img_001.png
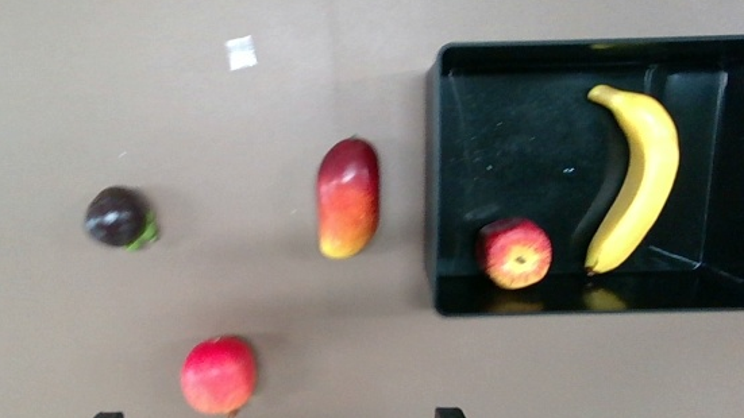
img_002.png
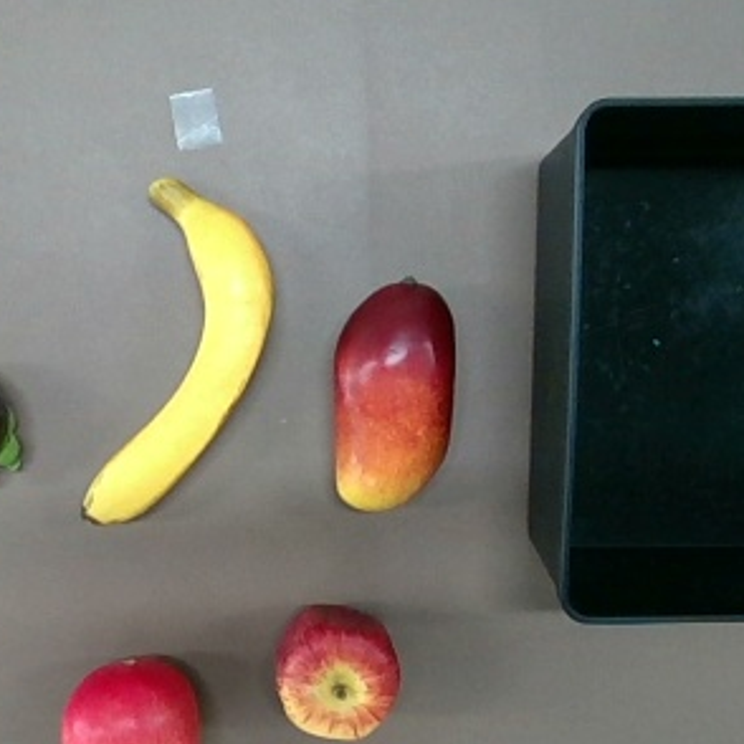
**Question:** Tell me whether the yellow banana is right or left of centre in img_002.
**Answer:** left

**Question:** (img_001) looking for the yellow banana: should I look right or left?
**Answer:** right

